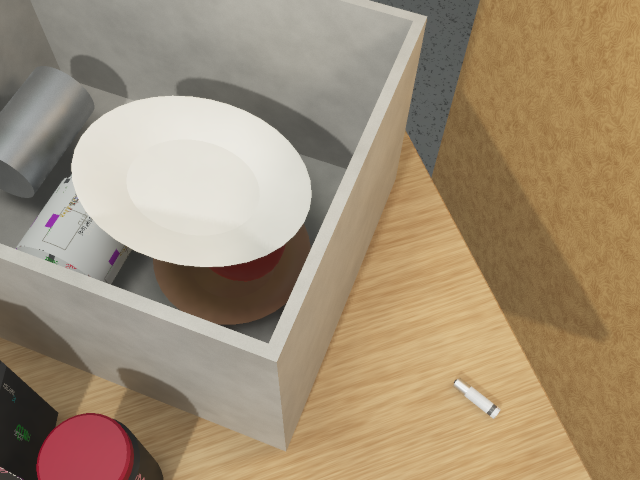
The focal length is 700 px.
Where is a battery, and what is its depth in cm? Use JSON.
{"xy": [476, 397], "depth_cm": 60.3}
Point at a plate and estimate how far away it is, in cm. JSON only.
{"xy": [191, 181], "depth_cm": 56.5}
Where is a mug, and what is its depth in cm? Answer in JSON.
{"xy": [39, 128], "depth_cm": 63.3}
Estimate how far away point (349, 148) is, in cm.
69.9
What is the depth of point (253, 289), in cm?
65.5
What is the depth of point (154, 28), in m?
0.655
